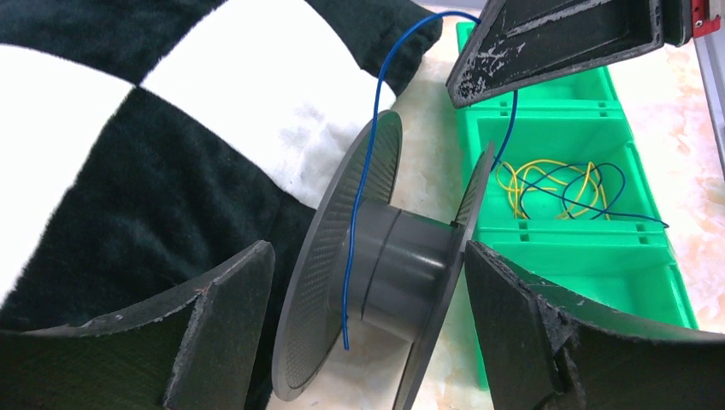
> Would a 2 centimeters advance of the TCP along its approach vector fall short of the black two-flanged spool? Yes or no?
Yes.
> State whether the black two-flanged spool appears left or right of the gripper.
right
